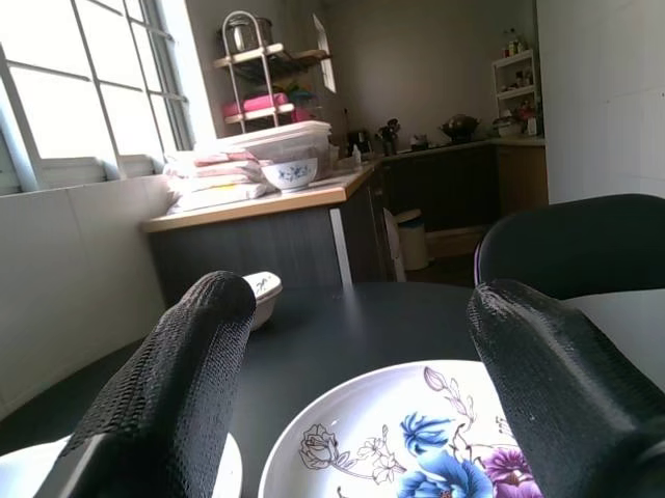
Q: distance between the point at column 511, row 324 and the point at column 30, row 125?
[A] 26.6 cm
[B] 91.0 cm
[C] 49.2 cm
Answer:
[B] 91.0 cm
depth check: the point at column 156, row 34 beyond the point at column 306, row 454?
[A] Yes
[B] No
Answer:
[A] Yes
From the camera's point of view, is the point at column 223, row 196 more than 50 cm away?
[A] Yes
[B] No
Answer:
[A] Yes
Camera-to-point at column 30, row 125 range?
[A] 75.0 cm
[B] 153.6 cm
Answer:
[A] 75.0 cm
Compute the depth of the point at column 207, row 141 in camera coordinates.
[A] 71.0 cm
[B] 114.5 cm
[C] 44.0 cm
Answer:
[B] 114.5 cm
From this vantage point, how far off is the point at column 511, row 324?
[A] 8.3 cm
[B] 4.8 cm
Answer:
[A] 8.3 cm
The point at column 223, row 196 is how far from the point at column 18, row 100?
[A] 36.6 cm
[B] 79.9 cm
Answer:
[A] 36.6 cm
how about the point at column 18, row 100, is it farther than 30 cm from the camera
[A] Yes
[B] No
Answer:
[A] Yes
